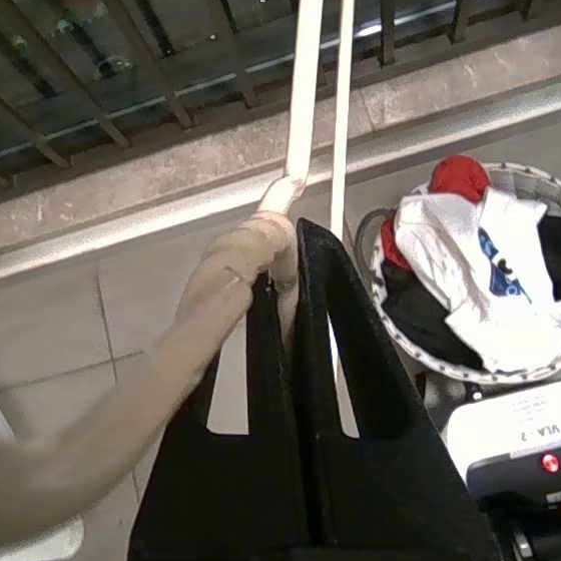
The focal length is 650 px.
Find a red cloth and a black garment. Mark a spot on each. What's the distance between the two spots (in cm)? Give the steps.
Red cloth: at (458, 177), depth ~ 102.7 cm
Black garment: at (418, 316), depth ~ 103.5 cm
Gap across the image ~ 22.7 cm
Depth gap = 103.5 - 102.7 = 0.8 cm
Distance = sqrt(gap across the image**2 + depth gap**2) = sqrt(22.7**2 + 0.8**2) = 22.7 cm
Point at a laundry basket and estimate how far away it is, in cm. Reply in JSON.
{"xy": [529, 182], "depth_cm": 106.0}
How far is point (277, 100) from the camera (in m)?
1.200
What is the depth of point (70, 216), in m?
1.258
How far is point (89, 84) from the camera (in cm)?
112.6
